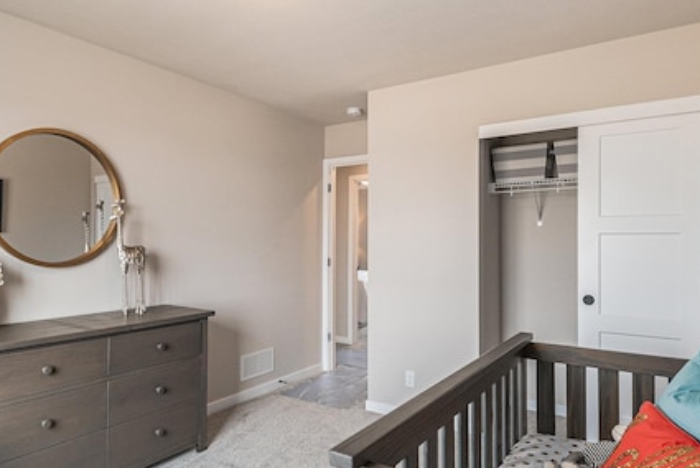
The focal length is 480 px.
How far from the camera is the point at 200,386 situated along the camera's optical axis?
9.14 ft

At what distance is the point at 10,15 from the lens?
92.8 inches

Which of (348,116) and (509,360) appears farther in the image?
(348,116)

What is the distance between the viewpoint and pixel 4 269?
7.66 ft

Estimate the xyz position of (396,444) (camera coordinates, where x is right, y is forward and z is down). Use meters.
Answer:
(0.11, 1.18, 0.52)

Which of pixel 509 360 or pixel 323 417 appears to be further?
pixel 323 417

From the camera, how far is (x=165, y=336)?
260cm

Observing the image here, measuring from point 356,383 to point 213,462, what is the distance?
185 cm

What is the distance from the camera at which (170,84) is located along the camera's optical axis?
322 centimetres

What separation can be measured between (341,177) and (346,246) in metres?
0.85

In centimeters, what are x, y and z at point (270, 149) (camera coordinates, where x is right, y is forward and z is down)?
(-69, 408, -72)

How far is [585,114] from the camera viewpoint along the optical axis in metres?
2.97

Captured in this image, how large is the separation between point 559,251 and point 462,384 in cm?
255

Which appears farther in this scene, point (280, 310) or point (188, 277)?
point (280, 310)

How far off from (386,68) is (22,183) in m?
2.29

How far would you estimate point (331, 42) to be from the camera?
9.10 ft

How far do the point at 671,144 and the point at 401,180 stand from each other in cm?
159

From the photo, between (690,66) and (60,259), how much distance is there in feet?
11.7

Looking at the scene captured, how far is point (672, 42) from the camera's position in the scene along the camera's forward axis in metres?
2.75

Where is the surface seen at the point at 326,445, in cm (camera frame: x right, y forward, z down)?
(-15, 294, 131)

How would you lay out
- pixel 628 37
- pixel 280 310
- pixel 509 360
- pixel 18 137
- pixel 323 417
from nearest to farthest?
pixel 509 360 → pixel 18 137 → pixel 628 37 → pixel 323 417 → pixel 280 310

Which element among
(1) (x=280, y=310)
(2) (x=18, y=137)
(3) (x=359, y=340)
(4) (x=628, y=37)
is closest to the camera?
(2) (x=18, y=137)

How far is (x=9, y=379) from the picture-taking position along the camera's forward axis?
1.92m
